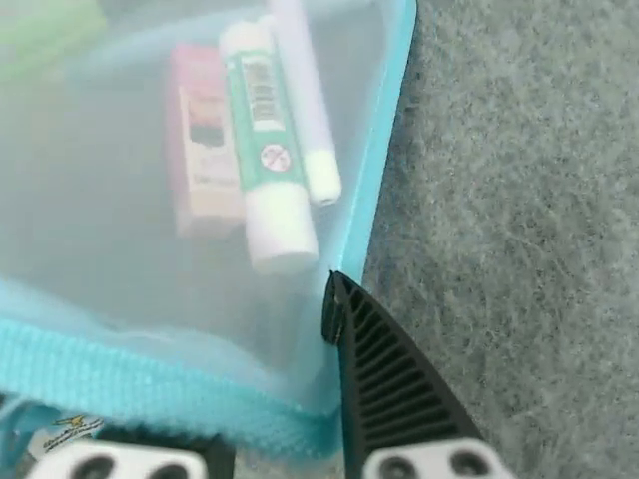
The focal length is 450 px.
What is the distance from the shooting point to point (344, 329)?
10.8cm

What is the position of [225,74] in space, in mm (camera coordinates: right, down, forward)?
(-39, -62, 168)

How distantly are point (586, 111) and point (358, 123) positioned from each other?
0.12 metres

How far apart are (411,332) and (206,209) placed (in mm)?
106

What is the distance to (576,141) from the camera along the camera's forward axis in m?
0.21

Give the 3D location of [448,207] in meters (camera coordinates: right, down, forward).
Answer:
(0.054, -0.015, 0.203)

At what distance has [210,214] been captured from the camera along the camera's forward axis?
15.2 centimetres

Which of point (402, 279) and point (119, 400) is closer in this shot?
point (119, 400)

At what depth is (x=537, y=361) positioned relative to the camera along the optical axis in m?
0.21

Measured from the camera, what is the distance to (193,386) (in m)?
0.08

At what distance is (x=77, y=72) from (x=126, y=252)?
72mm

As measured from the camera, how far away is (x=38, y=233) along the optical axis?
0.470 ft

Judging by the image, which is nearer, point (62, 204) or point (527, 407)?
point (62, 204)

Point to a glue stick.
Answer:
(266, 150)

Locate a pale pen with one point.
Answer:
[300,90]

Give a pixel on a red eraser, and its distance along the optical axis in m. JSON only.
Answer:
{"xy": [200, 150], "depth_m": 0.159}

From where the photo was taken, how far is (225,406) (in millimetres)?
87

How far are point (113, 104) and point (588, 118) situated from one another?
0.20m

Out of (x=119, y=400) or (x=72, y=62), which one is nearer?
(x=119, y=400)

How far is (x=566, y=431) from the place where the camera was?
0.690 ft
